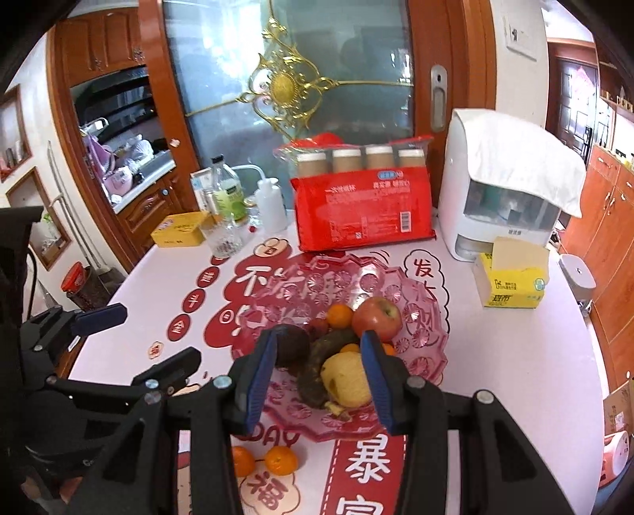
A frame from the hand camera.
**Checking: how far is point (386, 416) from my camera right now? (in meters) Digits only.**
0.072

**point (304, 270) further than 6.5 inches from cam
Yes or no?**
Yes.

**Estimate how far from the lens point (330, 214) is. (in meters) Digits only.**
0.442

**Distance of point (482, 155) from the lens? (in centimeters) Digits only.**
26.6

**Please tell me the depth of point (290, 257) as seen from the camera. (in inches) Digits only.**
19.9

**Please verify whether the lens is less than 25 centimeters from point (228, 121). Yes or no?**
No.

